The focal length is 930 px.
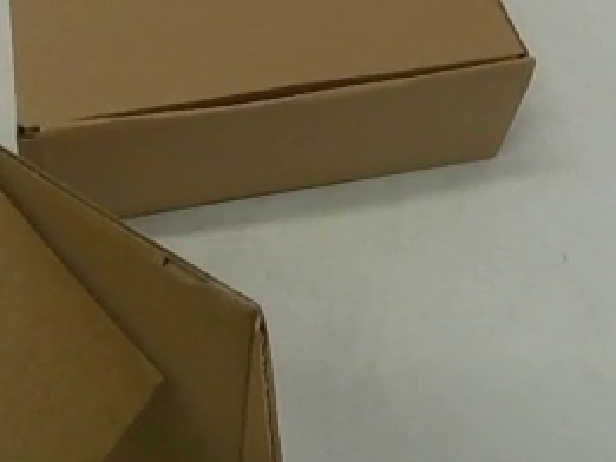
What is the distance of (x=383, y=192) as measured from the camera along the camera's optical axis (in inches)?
13.38

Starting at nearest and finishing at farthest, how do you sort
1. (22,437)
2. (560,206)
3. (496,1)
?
(22,437) < (496,1) < (560,206)

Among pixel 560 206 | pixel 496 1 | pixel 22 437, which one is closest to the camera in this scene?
pixel 22 437

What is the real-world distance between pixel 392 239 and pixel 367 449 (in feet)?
0.237

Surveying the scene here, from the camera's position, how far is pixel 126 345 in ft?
0.494

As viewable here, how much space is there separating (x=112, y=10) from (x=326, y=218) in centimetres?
10.6

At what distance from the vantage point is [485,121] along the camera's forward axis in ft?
1.038

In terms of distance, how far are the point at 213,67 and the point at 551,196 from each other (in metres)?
0.140

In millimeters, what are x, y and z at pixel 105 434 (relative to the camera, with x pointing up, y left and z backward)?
(-31, 32, -146)

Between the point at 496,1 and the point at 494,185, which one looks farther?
the point at 494,185

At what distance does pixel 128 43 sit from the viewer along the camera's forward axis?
27.8 cm

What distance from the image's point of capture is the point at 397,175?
1.125 feet

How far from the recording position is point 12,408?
0.441 ft

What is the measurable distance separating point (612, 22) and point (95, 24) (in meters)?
0.215

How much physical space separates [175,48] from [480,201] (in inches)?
5.03

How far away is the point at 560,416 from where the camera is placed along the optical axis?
12.31 inches

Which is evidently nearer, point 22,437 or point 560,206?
point 22,437

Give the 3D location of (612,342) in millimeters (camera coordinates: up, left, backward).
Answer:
(-35, -99, -325)

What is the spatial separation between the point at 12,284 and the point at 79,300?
0.012 metres

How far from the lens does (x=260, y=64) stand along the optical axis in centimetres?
27.6

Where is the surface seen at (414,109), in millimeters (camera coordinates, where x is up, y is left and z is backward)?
(39, -33, -297)

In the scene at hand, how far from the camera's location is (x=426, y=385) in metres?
0.313
